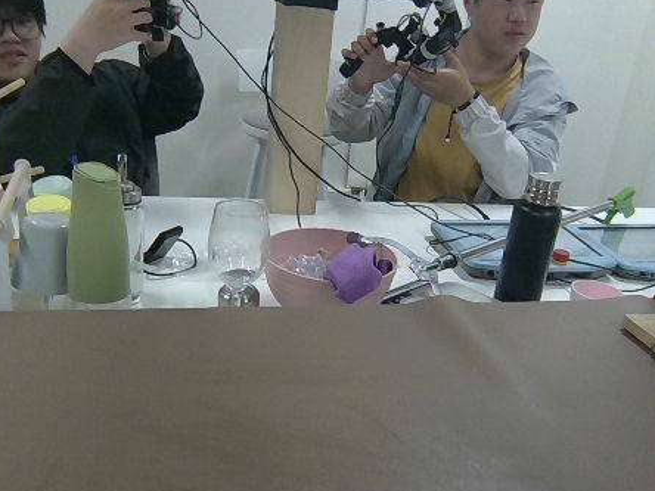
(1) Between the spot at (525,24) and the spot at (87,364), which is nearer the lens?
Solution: The spot at (87,364)
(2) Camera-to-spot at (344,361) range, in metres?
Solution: Approx. 0.69 m
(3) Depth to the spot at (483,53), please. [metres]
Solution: Approx. 1.65 m
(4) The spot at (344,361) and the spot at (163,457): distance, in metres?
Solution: Approx. 0.22 m
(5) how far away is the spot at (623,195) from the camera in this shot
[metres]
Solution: Approx. 1.43 m
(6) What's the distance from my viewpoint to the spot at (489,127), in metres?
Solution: Approx. 1.47 m
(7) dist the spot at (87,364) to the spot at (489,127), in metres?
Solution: Approx. 1.06 m
